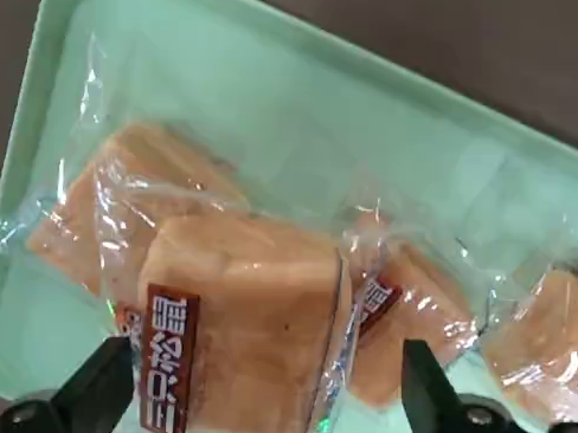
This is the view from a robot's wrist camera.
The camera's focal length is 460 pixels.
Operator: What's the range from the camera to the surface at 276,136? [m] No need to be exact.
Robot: Approximately 0.23 m.
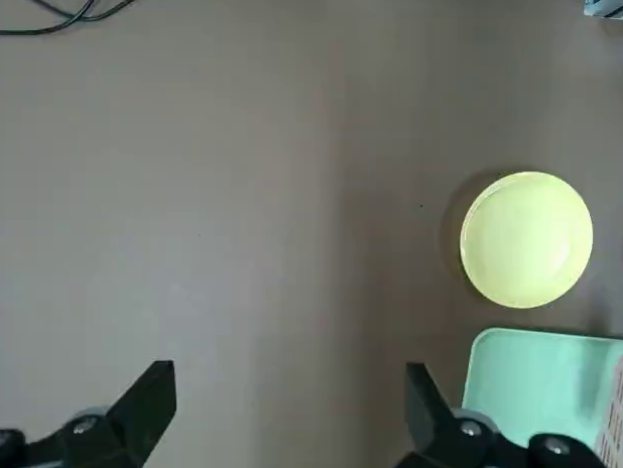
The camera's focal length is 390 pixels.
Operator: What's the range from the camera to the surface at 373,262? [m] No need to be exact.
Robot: Approximately 0.53 m.
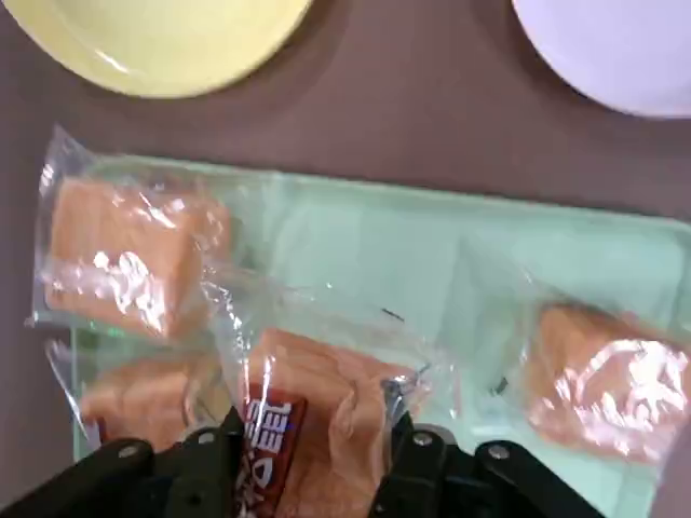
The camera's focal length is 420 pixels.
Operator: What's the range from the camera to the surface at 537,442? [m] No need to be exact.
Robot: Approximately 0.27 m.
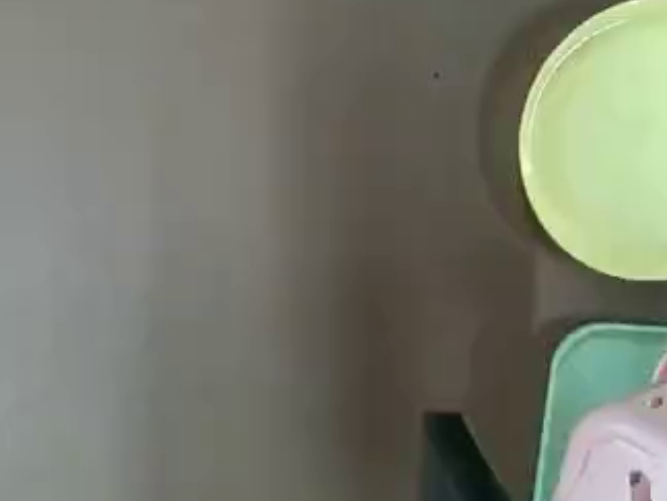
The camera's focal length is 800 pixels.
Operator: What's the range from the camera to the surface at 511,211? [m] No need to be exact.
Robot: Approximately 0.55 m.
